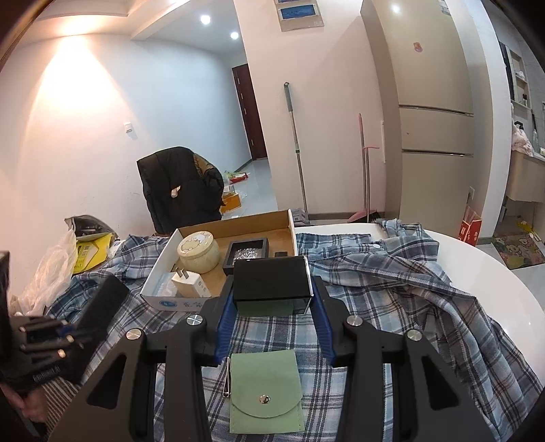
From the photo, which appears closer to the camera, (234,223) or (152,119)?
(234,223)

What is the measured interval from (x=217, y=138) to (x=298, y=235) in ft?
10.802

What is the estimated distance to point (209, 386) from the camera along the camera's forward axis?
17.6 centimetres

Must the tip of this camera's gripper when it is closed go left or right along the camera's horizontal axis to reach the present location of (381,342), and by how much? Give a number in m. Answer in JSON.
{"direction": "right", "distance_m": 0.041}

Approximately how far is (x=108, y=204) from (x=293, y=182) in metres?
1.655

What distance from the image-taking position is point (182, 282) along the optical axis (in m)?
0.266

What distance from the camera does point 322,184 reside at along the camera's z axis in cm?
165.3

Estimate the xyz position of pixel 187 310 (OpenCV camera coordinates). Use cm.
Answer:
(-12.6, 12.5, 27.6)

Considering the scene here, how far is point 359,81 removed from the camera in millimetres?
1140

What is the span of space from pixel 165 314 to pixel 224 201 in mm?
2114

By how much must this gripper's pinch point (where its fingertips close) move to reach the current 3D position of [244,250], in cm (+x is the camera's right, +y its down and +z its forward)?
(-4.9, 0.4, 23.9)

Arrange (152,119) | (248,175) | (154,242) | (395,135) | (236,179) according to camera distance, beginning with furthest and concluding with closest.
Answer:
(248,175) > (236,179) > (152,119) > (395,135) > (154,242)

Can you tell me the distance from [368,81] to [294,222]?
4.410ft

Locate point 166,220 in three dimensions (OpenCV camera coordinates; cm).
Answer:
(-83.5, -5.3, 152.1)

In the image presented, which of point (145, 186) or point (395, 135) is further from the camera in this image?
point (145, 186)

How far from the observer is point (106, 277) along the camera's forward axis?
0.551 ft

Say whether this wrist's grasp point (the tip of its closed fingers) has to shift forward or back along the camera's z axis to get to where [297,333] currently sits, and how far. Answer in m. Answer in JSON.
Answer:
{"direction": "forward", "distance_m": 0.096}

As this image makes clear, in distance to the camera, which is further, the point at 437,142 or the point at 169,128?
the point at 169,128

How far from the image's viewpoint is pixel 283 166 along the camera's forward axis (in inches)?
65.50

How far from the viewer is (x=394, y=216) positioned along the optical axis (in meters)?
1.268

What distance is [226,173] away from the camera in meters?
3.328

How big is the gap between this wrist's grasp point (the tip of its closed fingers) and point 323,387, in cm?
13.8

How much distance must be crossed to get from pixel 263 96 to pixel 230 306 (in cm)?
167.5

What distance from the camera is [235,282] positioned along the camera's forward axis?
0.104 meters

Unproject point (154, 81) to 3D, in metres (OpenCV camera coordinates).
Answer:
(-1.390, -1.731, 1.738)

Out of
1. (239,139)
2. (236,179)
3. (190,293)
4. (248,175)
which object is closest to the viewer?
(190,293)

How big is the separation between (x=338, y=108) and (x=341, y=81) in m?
0.221
